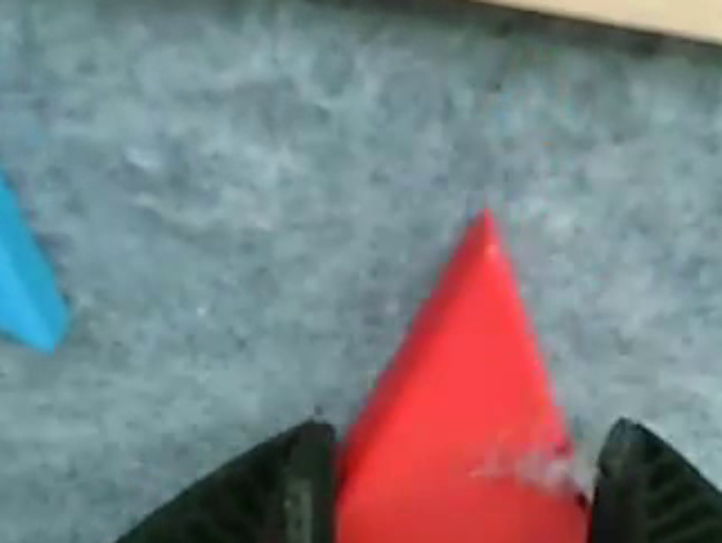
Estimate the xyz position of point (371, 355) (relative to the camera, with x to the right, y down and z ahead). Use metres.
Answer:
(0.001, 0.010, 0.119)

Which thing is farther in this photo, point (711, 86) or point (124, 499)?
point (124, 499)

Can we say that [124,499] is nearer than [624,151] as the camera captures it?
No

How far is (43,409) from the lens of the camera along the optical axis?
121 mm

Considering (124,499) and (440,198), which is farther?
(124,499)

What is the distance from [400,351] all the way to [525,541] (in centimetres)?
2.9

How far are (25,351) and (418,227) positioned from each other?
4.7 cm

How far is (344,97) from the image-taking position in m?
0.102

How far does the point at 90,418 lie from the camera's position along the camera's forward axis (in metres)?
0.122

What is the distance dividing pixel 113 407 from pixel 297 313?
2.6 centimetres

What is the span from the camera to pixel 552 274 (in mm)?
114

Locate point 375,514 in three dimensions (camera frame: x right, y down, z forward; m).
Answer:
(0.002, 0.029, 0.120)

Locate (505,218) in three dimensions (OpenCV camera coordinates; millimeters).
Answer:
(16, -6, 110)

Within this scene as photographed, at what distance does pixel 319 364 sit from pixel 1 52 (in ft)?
0.158

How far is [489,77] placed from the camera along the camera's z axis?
3.99 inches

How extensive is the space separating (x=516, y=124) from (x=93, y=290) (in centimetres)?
5.0

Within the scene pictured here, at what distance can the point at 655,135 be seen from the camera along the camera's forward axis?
0.105 meters

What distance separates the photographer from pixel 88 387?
0.392 feet

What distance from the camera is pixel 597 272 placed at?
11.4 centimetres

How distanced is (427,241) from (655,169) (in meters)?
0.026

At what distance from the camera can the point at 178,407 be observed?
12.2 centimetres
